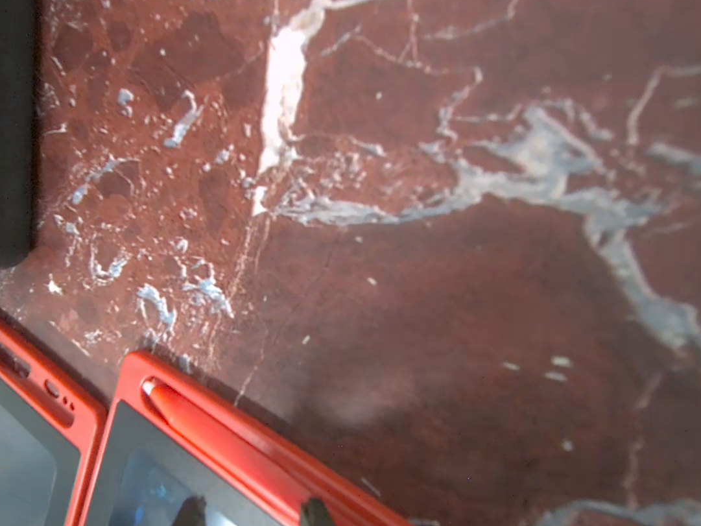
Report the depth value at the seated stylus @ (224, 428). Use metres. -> approx. 0.111m
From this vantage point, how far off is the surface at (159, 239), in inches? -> approx. 4.8in
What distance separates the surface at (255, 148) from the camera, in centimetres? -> approx. 11.3cm
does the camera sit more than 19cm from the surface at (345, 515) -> nope
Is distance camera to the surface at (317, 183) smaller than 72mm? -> nope
